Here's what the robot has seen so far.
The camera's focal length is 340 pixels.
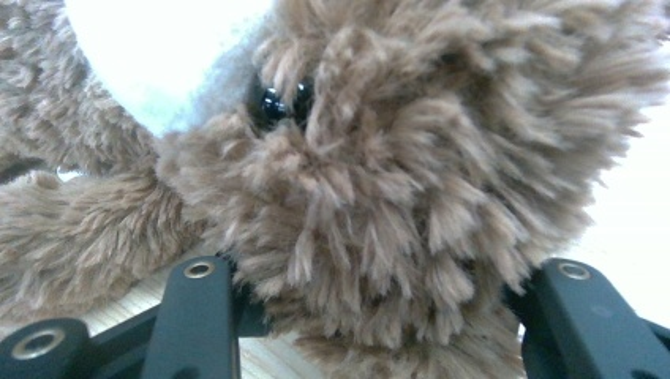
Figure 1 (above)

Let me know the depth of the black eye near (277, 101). around 6.5cm
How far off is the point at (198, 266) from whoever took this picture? around 7.5cm
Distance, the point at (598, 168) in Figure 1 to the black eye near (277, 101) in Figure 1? around 6.0cm
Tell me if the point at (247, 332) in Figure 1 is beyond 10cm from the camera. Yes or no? no
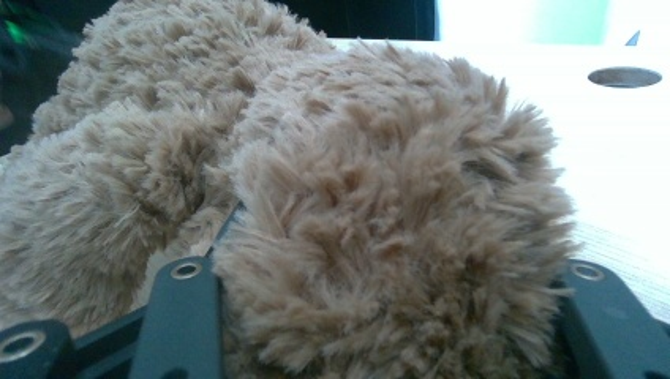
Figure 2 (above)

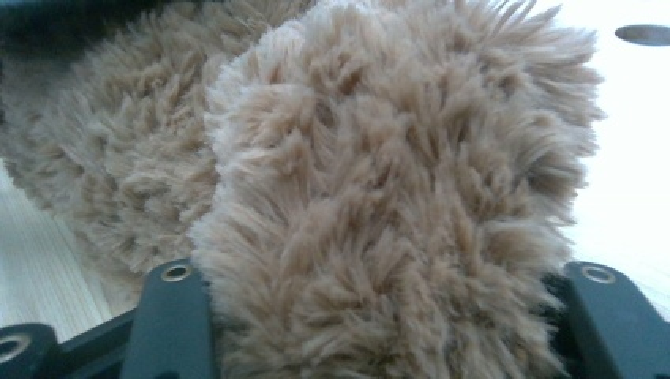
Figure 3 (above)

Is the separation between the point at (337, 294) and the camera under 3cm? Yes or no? no
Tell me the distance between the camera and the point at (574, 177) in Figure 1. around 6.2cm
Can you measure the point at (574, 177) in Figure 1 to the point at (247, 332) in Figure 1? around 7.4cm
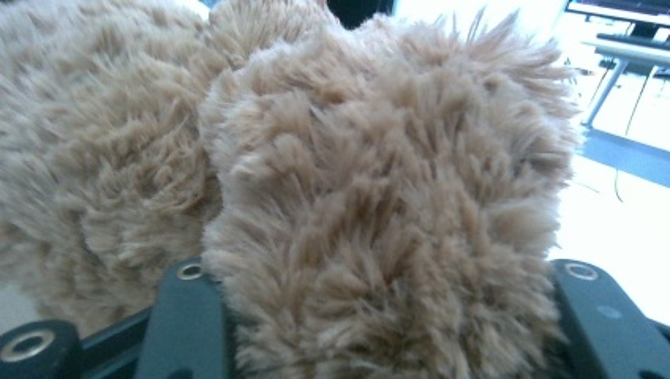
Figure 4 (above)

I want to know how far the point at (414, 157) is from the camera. around 7.1cm
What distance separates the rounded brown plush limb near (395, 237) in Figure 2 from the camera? around 6.7cm
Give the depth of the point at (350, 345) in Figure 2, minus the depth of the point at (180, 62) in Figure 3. -6.2cm
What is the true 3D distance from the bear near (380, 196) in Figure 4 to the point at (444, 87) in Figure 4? around 2.7cm
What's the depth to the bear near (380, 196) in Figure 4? around 7.0cm
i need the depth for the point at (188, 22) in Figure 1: around 6.5cm
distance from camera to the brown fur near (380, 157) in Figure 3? around 7.2cm
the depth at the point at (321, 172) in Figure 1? around 6.2cm
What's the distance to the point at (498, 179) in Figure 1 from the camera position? around 6.2cm
